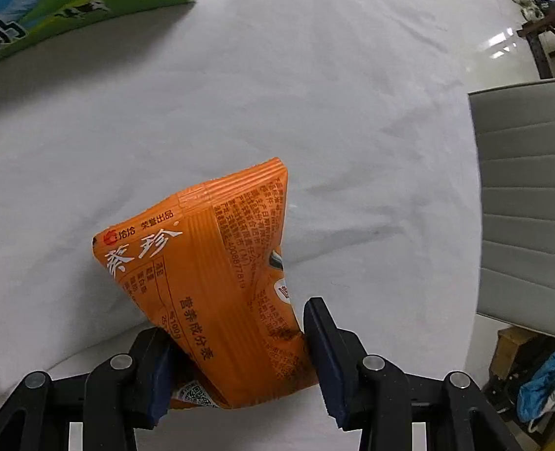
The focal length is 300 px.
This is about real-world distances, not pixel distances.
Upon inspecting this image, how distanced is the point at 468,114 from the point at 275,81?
14.0 cm

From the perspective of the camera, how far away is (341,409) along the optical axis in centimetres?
6.5

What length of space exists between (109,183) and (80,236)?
0.121 ft

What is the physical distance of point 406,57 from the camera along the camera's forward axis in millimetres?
166

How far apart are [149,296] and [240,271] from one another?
0.028 m

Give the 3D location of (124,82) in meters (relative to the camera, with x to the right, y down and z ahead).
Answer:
(-0.087, -0.084, 0.146)

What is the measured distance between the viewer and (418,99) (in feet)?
0.551

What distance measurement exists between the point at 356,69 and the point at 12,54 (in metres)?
0.238

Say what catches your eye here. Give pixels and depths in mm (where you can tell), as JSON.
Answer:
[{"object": "box", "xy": [4, 7]}, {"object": "orange snack packet", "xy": [219, 286], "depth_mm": 81}]

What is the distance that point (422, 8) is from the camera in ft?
0.543

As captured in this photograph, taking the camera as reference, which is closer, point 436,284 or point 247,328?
point 247,328

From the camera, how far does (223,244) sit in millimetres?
83

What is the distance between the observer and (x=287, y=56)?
156 millimetres

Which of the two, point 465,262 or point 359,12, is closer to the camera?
point 359,12

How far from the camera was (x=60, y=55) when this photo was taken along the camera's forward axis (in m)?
0.135

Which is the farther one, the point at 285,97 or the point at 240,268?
the point at 285,97

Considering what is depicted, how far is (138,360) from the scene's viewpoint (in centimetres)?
7.2

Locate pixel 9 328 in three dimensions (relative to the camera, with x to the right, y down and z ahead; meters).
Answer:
(-0.192, 0.076, 0.144)
